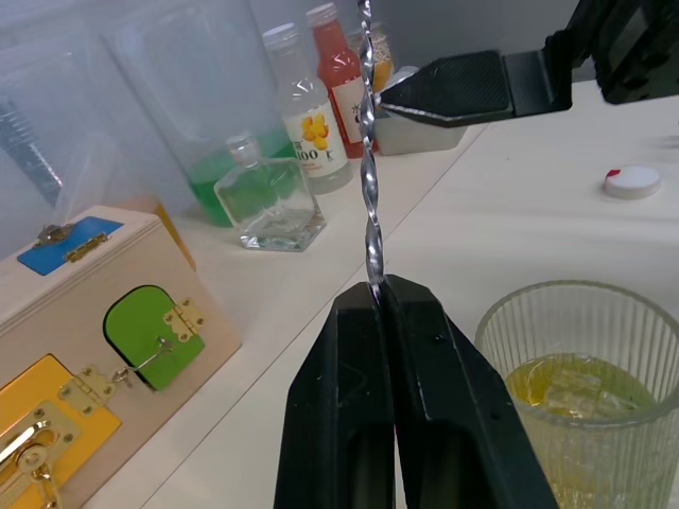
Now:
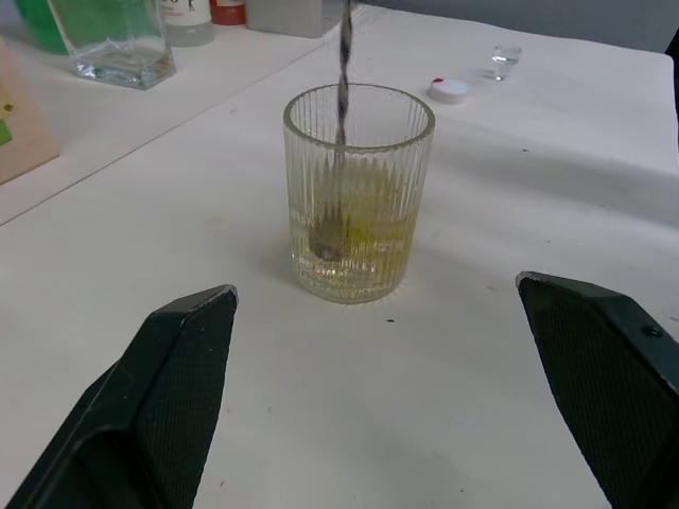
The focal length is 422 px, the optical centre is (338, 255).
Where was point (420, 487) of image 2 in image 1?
out of view
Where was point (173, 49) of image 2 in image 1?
[318, 198]
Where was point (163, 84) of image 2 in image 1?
[317, 240]
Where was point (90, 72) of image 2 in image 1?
[254, 242]
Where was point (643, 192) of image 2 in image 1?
out of view
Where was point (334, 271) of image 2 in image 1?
out of view
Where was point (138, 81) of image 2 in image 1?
[294, 243]
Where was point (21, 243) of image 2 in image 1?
[223, 461]
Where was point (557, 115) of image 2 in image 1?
out of view
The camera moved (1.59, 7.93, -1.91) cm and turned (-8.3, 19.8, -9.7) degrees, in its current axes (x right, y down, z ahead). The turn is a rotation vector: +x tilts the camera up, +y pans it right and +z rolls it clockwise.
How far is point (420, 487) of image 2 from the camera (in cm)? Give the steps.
In image 1: out of view, so can't triangulate
Estimated depth ≈ 15.6 cm
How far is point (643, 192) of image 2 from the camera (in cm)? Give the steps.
In image 1: out of view, so can't triangulate
Estimated depth ≈ 30.3 cm
